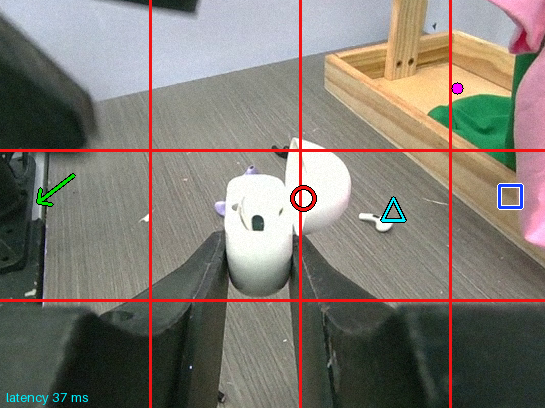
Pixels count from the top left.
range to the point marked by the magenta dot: 58.3 centimeters.
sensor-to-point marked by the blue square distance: 34.6 centimeters.
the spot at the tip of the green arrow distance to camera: 43.5 centimeters.
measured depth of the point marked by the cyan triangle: 40.0 centimeters.
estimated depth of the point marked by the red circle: 11.8 centimeters.
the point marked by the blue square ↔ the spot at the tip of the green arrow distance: 46.9 centimeters.
